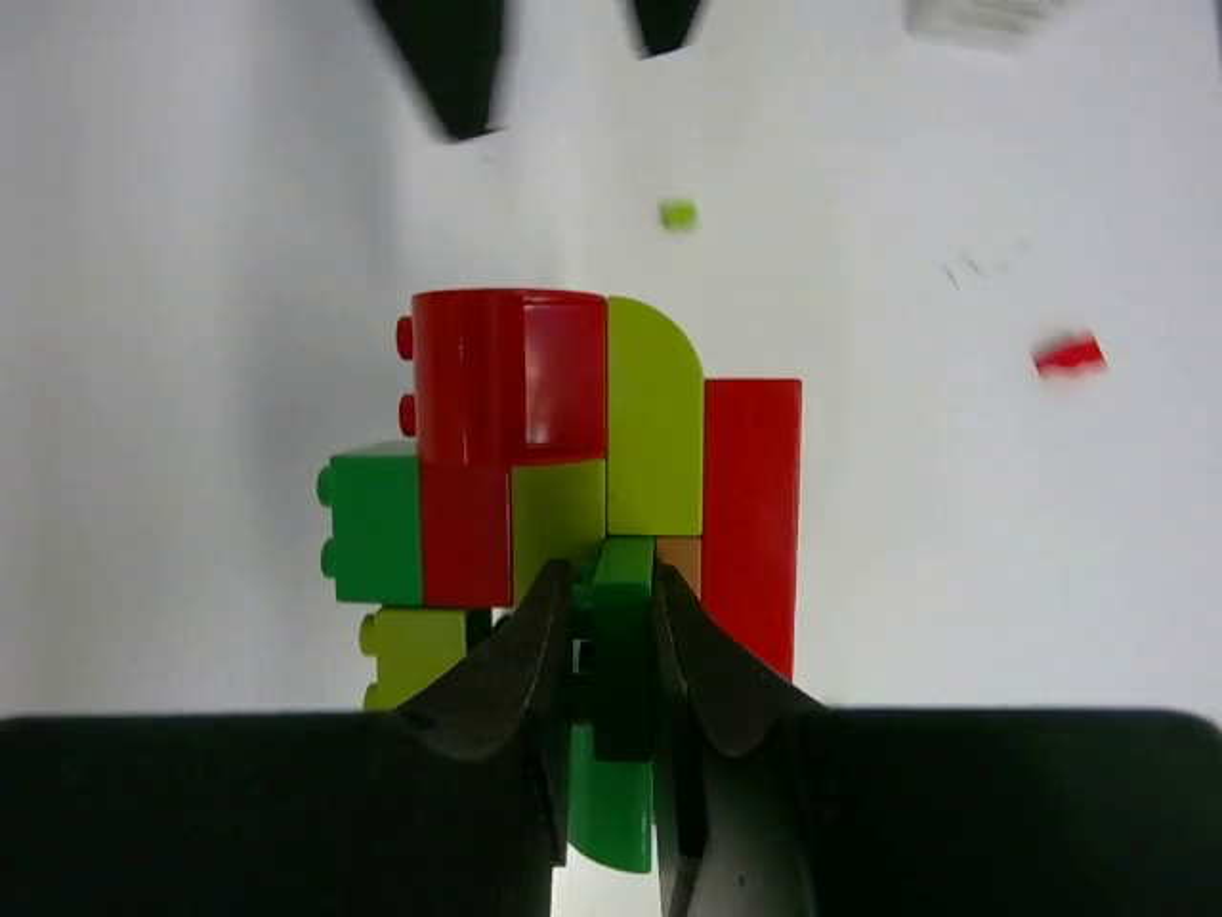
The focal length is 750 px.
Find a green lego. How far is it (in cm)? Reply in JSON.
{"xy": [367, 486], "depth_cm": 15.1}
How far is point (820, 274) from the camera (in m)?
0.398
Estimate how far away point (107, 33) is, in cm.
31.7
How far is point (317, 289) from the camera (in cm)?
33.1
